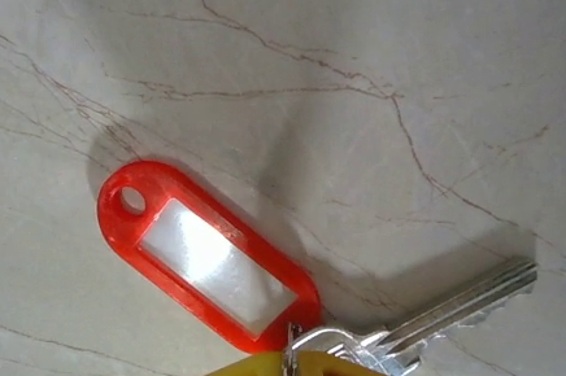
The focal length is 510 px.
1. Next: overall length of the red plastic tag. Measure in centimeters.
4.4 cm end to end.
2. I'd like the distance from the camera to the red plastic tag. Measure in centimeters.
9.8 cm.
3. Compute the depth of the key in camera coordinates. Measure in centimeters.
That's 9.7 cm.
